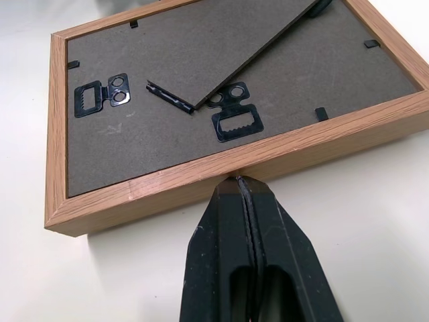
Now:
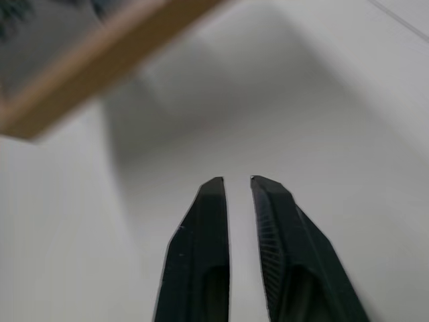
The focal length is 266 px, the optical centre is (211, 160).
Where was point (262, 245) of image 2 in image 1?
on the gripper
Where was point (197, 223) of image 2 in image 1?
on the gripper
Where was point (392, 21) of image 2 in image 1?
out of view
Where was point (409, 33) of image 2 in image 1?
out of view
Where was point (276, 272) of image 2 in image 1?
on the gripper
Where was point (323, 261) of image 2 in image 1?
on the gripper
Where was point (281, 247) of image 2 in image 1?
on the gripper
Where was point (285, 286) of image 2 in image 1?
on the gripper
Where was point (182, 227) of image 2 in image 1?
on the gripper
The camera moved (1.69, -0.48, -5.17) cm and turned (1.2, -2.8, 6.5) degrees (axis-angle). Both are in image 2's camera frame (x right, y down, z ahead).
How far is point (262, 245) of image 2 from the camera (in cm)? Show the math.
Match in image 1: it moves with the camera, so can't triangulate
Depth ≈ 7.6 cm
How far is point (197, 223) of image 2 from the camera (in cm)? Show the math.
Match in image 1: it moves with the camera, so can't triangulate
Depth ≈ 6.9 cm
